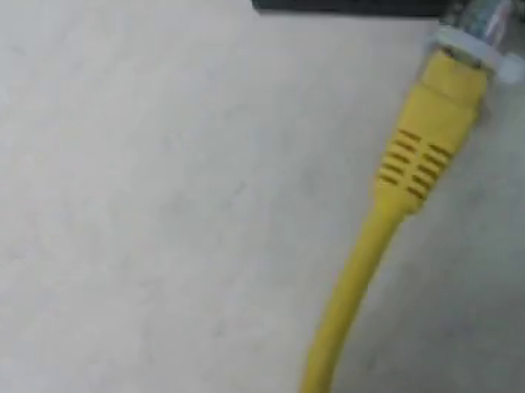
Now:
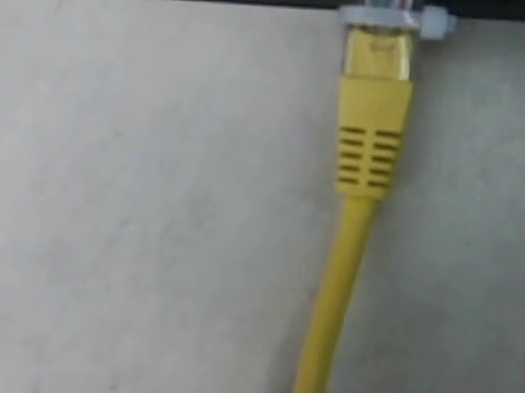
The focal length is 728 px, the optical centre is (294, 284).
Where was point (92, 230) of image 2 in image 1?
[200, 197]
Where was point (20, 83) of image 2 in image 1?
[142, 58]
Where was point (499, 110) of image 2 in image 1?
out of view
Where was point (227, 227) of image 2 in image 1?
[325, 201]
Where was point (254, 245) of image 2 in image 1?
[349, 219]
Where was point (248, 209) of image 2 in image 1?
[345, 186]
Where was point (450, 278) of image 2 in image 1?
out of view
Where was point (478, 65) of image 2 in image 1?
out of view
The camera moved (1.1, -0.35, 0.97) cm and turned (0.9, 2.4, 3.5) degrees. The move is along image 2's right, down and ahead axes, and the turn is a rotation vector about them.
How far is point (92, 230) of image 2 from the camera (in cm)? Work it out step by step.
In image 1: (200, 197)
Lens distortion: small
With the camera's turn undone = (200, 197) rotated by (-0.9, -2.4, -3.5) degrees = (164, 215)
Shift in x = 164 − 92 = 72 px
Pixels from centre = 164 − 294 = -130 px
Depth = (focal length × move right − pixels from centre × move ahead) ÷ shift = (728 × 1.1 − (-130) × 0.97) ÷ 72 = (800.8 − (-126.1)) ÷ 72 = 926.9 ÷ 72 = 12.9 cm
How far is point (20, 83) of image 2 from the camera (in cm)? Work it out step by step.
In image 1: (142, 58)
Lens distortion: small
With the camera's turn undone = (142, 58) rotated by (-0.9, -2.4, -3.5) degrees = (97, 79)
Shift in x = 97 − 20 = 77 px
Pixels from centre = 97 − 294 = -197 px
Depth = (focal length × move right − pixels from centre × move ahead) ÷ shift = (728 × 1.1 − (-197) × 0.97) ÷ 77 = (800.8 − (-191.09)) ÷ 77 = 991.89 ÷ 77 = 12.9 cm
